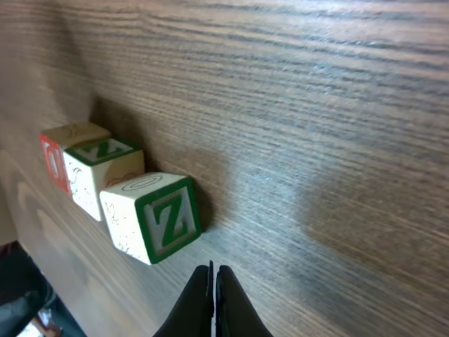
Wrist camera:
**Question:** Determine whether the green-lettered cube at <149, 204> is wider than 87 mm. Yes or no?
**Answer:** no

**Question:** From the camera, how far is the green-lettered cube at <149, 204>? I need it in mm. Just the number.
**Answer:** 121

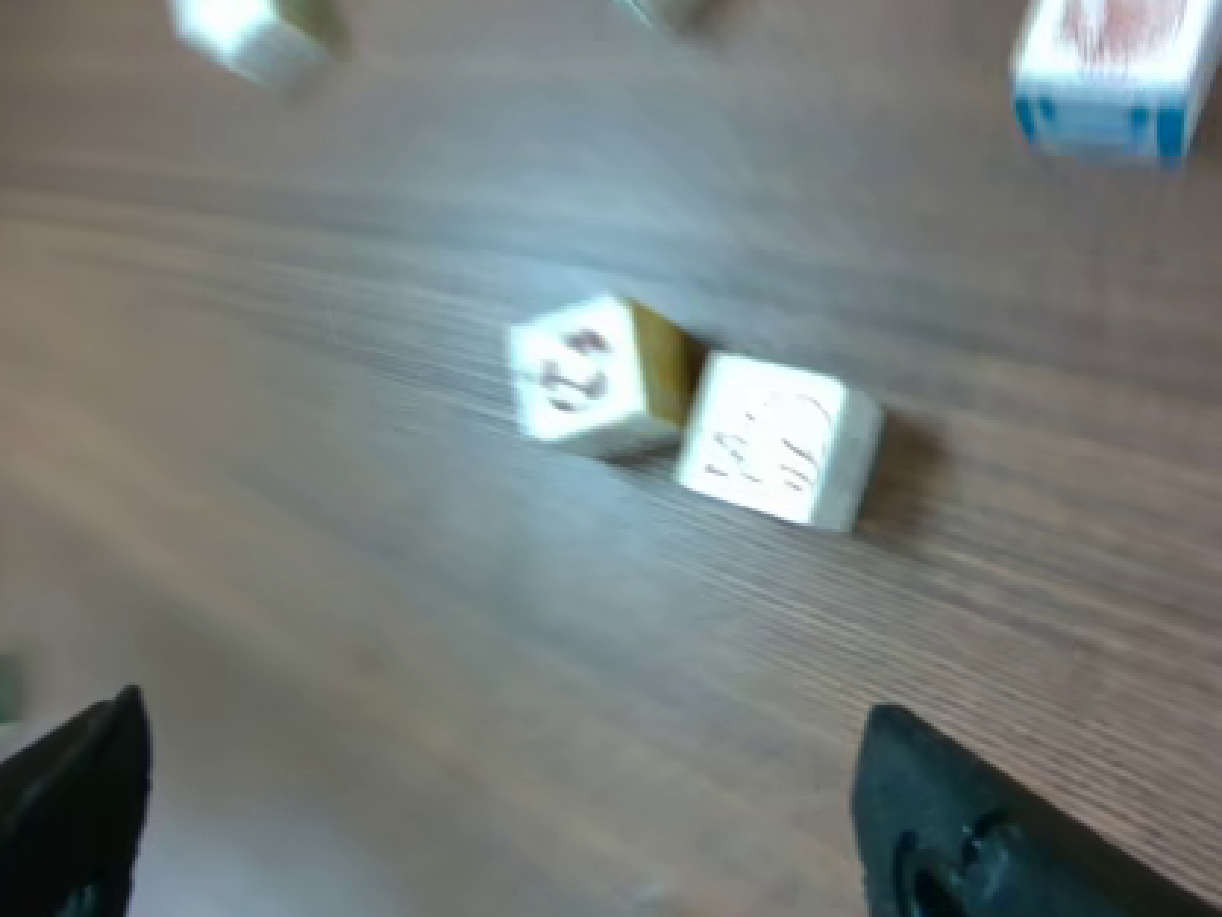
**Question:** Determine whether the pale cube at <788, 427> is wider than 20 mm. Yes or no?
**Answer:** yes

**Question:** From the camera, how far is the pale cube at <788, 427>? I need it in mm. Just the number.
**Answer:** 199

